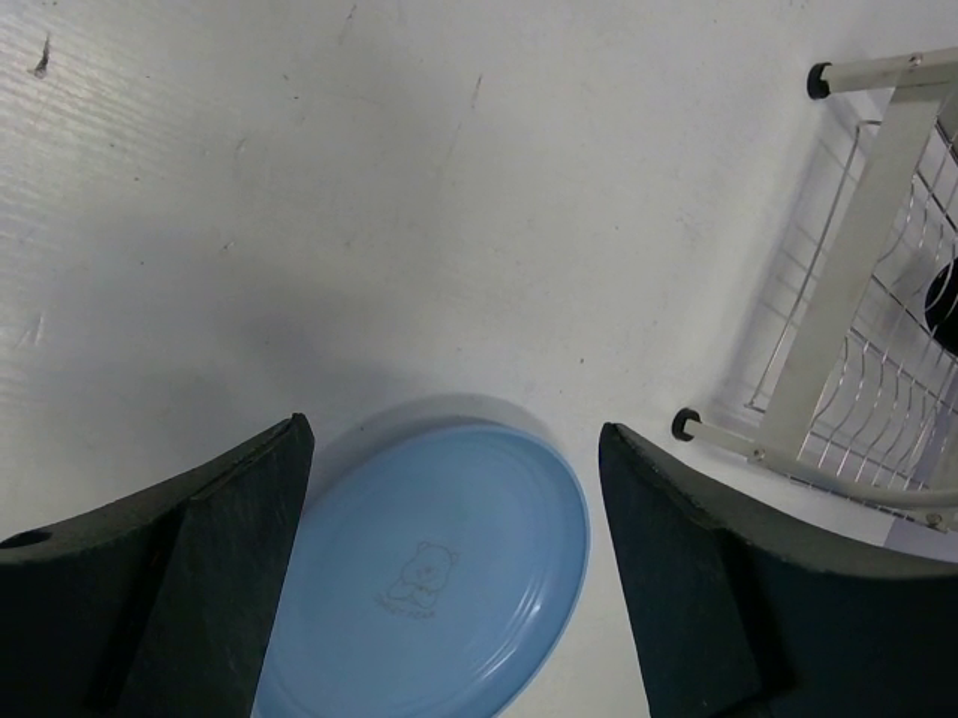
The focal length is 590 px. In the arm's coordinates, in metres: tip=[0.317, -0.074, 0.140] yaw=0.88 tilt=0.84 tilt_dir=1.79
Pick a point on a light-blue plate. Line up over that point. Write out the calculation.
Light-blue plate: pixel (434, 584)
Where the gripper would land: (296, 340)
Offset right in the picture ≈ 0.066 m
Offset up in the picture ≈ -0.146 m
Picture right, in the arm's axes = (cos(yaw), sin(yaw)) = (cos(0.88), sin(0.88)) = (0.637, 0.771)
Picture up, in the arm's axes = (-sin(yaw), cos(yaw)) = (-0.771, 0.637)
Move = offset right · picture right + offset up · picture up = 0.066 · (0.637, 0.771) + (-0.146) · (-0.771, 0.637) = (0.155, -0.042) m
New position = tip + move = (0.317, -0.074) + (0.155, -0.042) = (0.472, -0.116) m
Distance to move = √(0.155² + (-0.042)²) = 0.161 m
Lined up before moving (within 0.02 m)? 0.161 ≥ 0.02, so no
